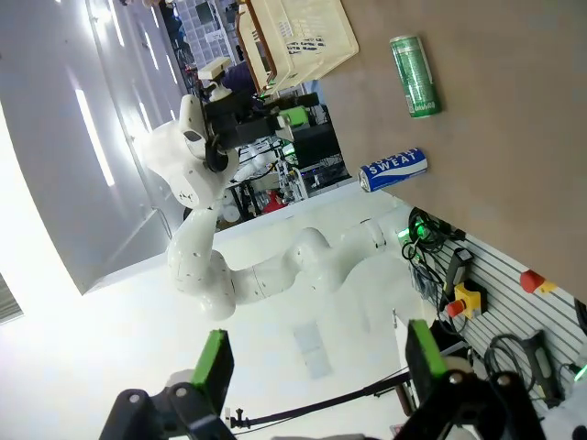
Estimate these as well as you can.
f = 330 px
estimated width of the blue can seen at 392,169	0.05 metres.
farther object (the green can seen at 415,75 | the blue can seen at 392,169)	The blue can.
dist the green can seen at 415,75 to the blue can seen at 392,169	0.19 metres.
